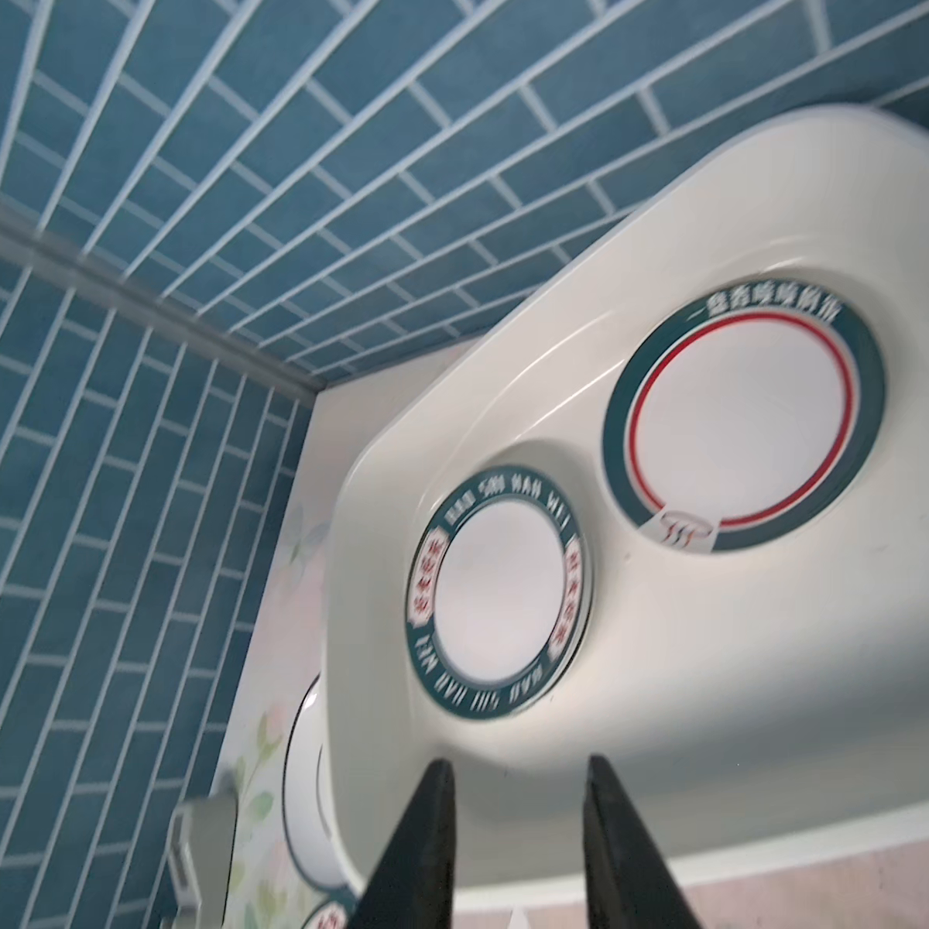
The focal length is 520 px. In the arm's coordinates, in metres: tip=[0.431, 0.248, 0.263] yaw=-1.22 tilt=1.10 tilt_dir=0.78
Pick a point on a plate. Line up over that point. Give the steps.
Plate: at (748, 395)
Spot straight below the gripper: (815, 776)
Error right in the image ≈ 0.016 m, after correcting for the viewing angle (in raw pixels, the point is left of the landing spot)
Error up in the image ≈ 0.206 m
Image right, in the arm's axes = (cos(yaw), sin(yaw)) = (cos(-1.22), sin(-1.22)) = (0.344, -0.939)
Image up, in the arm's axes = (-sin(yaw), cos(yaw)) = (0.939, 0.344)
Move = error right × image right + error up × image up = 0.016 × (0.344, -0.939) + 0.206 × (0.939, 0.344) = (0.199, 0.056) m
Target = tip + move = (0.431, 0.248) + (0.199, 0.056) = (0.630, 0.304) m
Distance to move = √(0.199² + 0.056²) = 0.207 m
Lined up before moving (within 0.02 m)? 0.207 ≥ 0.02, so no
